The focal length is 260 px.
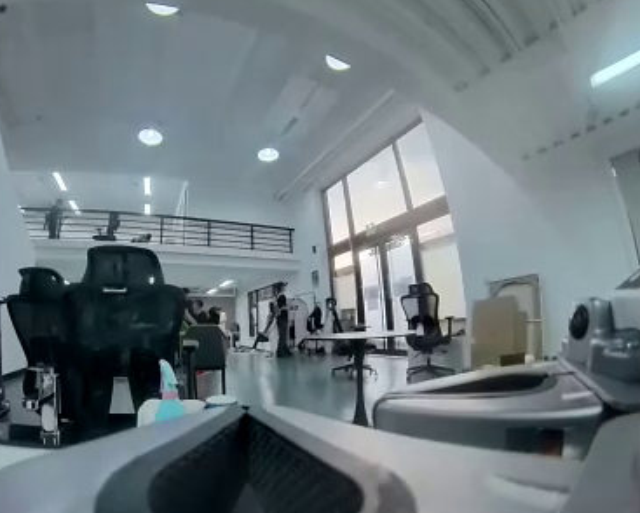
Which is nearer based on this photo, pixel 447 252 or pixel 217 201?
pixel 447 252

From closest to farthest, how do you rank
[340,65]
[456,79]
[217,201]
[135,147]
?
[456,79] → [340,65] → [135,147] → [217,201]

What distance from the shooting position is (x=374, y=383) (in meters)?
3.13

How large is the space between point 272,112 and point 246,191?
241.6 centimetres

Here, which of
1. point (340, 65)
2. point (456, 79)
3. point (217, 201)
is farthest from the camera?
point (217, 201)

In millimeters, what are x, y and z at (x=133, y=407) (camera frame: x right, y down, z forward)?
(-677, 586, 734)

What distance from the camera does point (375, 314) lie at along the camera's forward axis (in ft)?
17.68

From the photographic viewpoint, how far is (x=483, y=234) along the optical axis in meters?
3.56

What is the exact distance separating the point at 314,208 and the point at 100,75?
551.3 cm

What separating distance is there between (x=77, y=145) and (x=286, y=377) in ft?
20.66

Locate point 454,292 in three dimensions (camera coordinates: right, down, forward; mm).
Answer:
(2154, 536, 4207)

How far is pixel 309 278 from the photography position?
6.31 meters

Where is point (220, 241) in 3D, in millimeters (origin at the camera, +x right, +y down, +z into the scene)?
(-2322, -376, 5914)

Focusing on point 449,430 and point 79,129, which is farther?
point 79,129

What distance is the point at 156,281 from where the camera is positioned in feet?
2.88

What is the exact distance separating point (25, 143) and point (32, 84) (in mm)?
1585

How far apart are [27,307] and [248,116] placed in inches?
197.69

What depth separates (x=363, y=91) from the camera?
4.43 metres

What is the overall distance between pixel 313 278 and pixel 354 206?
1901 mm

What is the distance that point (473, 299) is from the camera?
3.63m

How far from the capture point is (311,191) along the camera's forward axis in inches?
269.30

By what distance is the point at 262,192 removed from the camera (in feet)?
22.31
